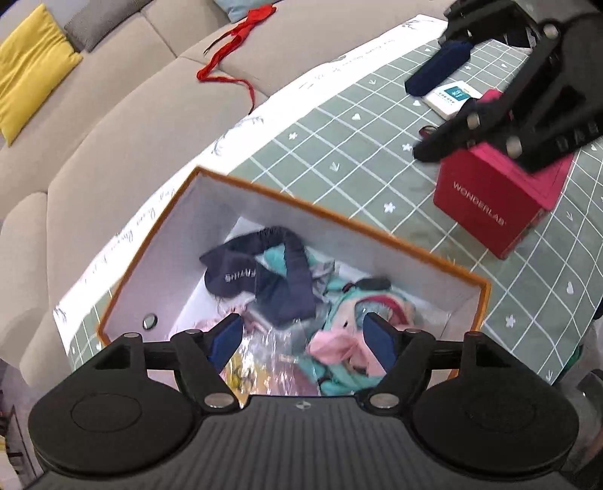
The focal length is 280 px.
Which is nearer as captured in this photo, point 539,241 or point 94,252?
point 539,241

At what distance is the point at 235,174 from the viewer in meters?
0.416

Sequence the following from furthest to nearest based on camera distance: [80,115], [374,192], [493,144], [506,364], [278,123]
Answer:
[80,115], [278,123], [374,192], [493,144], [506,364]

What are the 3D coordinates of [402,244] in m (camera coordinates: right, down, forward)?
(0.069, -0.006, 0.188)

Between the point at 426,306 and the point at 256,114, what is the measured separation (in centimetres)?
42.6

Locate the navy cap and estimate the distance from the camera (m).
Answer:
(241, 277), 0.308 m

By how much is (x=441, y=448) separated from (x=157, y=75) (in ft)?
3.477

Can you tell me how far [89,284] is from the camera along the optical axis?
0.417m

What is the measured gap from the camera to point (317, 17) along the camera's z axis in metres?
0.593

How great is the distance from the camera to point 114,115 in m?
0.694

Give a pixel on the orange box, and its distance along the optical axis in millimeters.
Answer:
(486, 298), 159 millimeters

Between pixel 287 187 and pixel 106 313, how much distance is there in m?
0.278

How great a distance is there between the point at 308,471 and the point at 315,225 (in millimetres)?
225

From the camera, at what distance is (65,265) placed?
0.487m

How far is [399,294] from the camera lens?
267mm

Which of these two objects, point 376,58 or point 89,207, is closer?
point 376,58

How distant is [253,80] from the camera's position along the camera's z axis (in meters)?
0.547

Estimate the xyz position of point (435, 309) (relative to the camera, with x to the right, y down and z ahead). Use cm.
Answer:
(13.5, 5.8, 26.2)

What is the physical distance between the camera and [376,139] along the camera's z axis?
1.234ft
